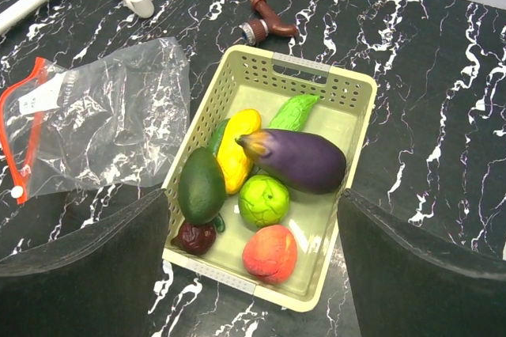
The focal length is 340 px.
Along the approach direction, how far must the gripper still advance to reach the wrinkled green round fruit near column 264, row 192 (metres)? The wrinkled green round fruit near column 264, row 192 is 0.145 metres ahead.
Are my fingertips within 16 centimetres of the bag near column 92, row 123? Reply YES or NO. NO.
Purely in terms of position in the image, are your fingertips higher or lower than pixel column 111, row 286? The fingertips are higher in the image.
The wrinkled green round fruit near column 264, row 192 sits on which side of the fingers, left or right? The answer is right.
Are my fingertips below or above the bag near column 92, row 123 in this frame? In the frame, the fingertips are below the bag near column 92, row 123.
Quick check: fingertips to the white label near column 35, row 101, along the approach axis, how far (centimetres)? 26.8 centimetres in the pointing direction.
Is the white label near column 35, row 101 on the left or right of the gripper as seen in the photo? Hmm, left.
